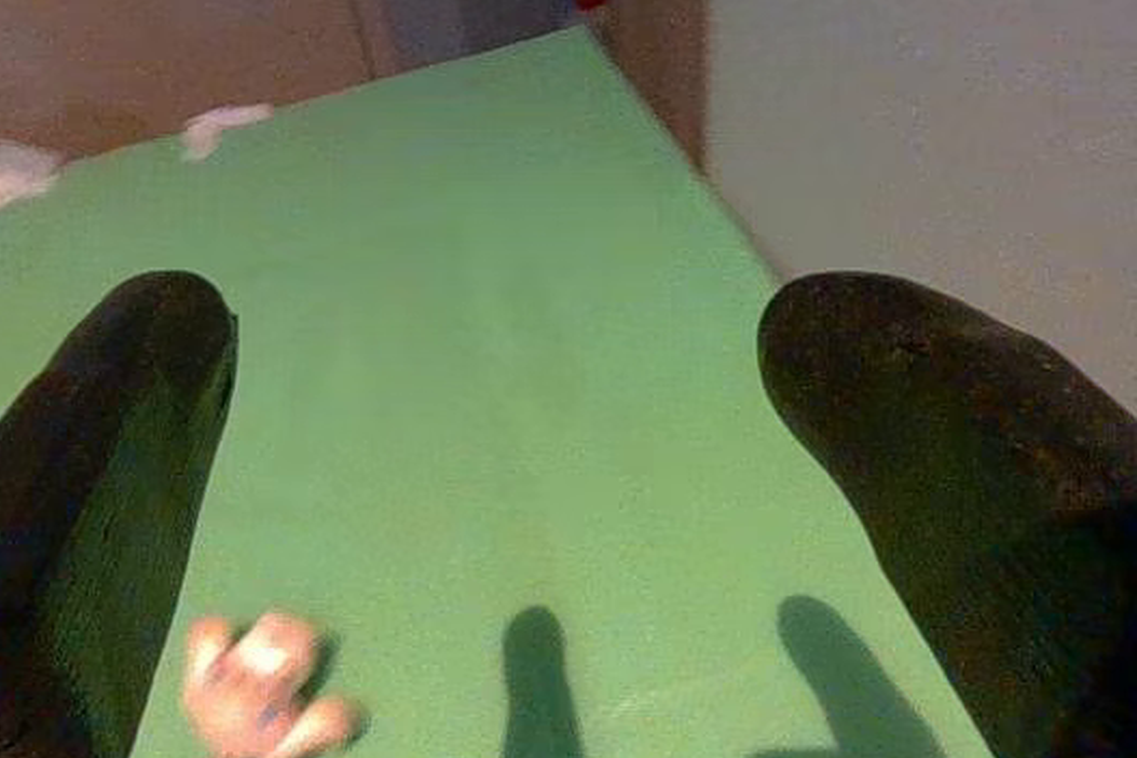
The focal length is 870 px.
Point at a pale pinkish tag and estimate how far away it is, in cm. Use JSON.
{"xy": [264, 692], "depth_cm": 22.2}
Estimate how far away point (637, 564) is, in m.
0.234
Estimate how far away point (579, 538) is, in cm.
24.3
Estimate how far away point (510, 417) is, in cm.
28.1
